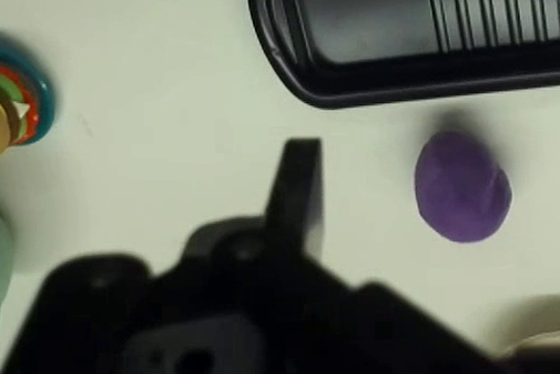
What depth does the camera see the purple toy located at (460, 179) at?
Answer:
582 mm
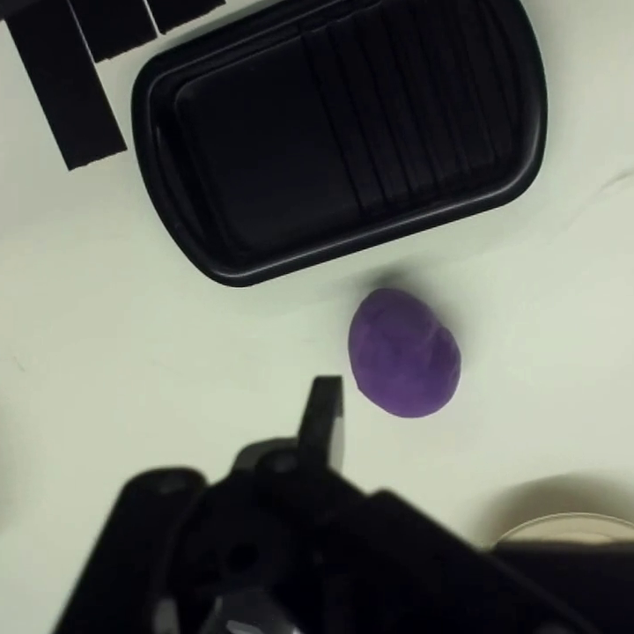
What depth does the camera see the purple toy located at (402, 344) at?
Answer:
394 mm
